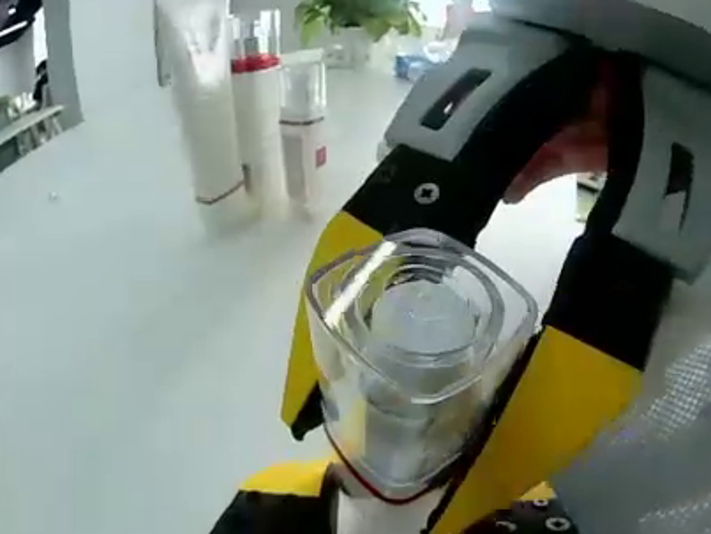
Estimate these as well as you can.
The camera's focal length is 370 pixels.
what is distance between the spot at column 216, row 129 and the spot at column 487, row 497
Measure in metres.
Roughly 0.258 m

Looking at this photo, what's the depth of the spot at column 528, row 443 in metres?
Roughly 0.056 m

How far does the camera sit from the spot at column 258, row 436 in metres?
Roughly 0.155 m

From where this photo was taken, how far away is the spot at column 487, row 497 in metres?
Roughly 0.058 m

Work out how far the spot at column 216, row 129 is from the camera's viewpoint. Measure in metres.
Roughly 0.236 m

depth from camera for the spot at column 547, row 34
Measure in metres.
Roughly 0.084 m

